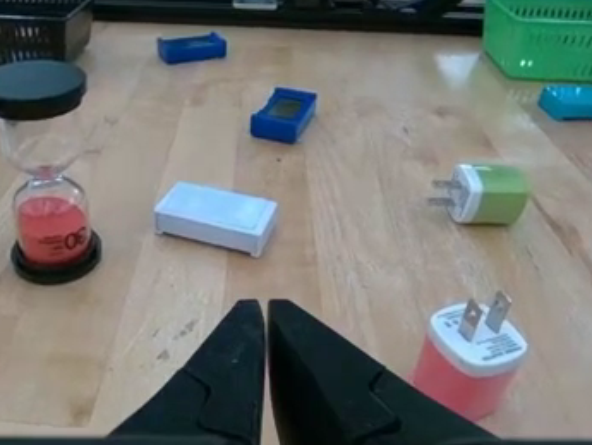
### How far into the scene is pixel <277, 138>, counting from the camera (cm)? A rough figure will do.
Around 40 centimetres.

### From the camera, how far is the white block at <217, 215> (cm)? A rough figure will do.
Looks like 29 centimetres.

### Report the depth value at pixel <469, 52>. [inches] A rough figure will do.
Maybe 24 inches.

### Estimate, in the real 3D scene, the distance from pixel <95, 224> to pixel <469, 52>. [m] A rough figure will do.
0.45 metres or so.

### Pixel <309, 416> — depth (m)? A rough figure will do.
I'd estimate 0.08 metres.

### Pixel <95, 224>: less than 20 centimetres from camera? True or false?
False

